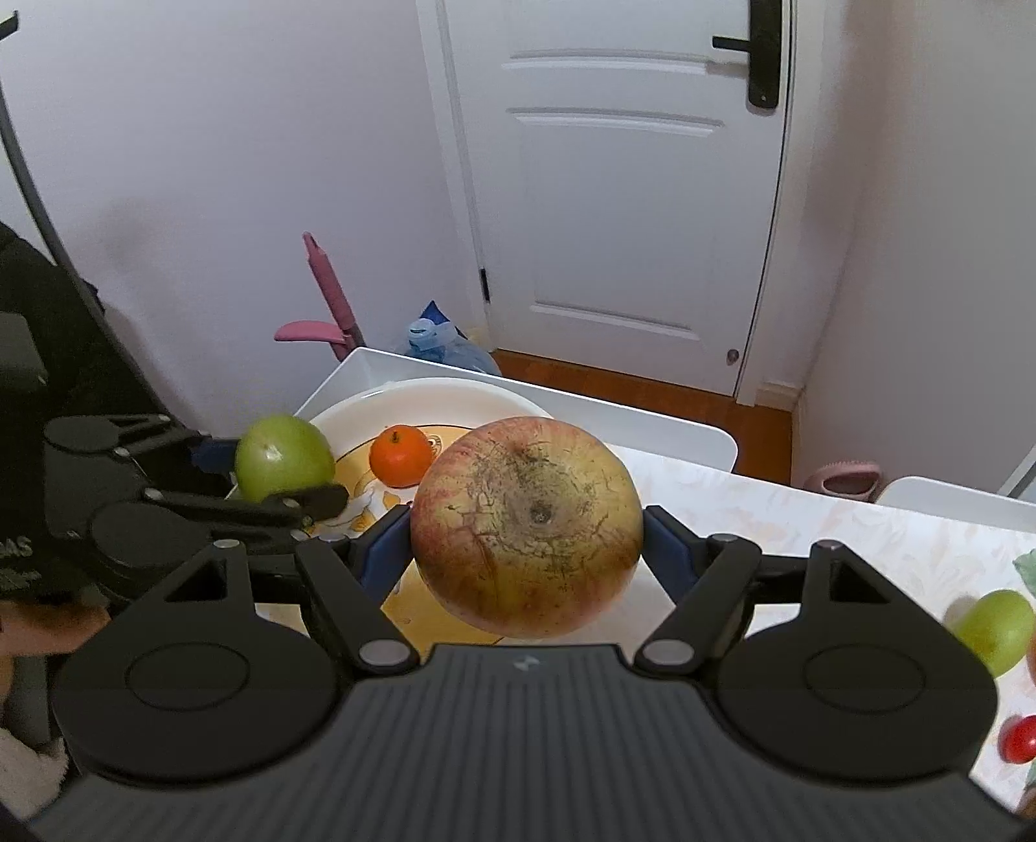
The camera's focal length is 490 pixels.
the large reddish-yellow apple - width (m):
0.06
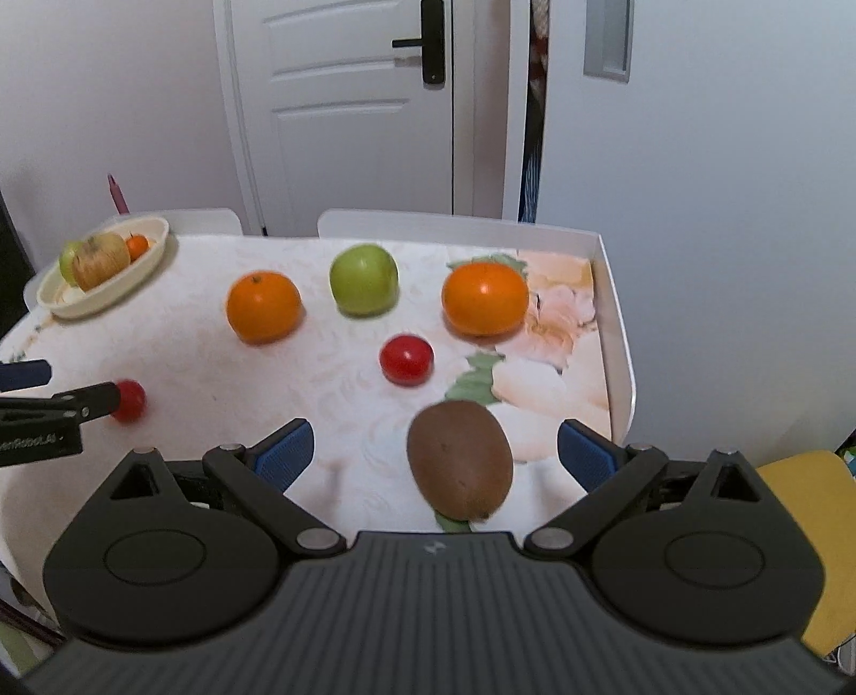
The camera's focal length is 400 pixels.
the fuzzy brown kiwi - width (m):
0.05
